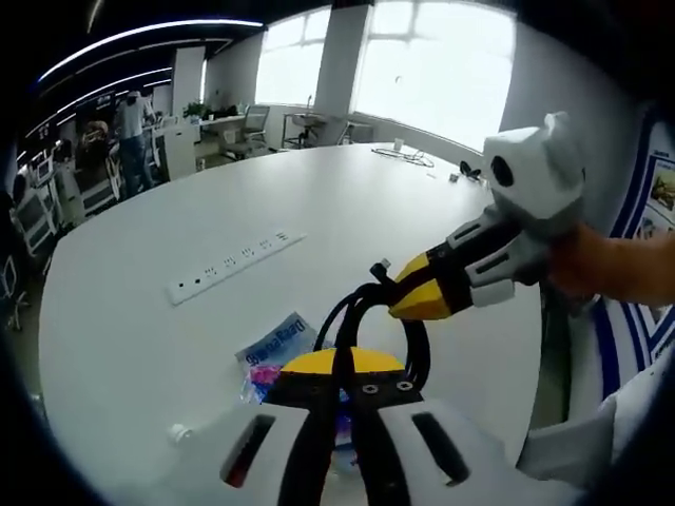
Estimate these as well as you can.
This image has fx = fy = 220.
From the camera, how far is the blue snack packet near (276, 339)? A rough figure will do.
10 in

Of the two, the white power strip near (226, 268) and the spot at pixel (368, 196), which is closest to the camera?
The white power strip near (226, 268)

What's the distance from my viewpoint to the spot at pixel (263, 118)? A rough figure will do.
95 in

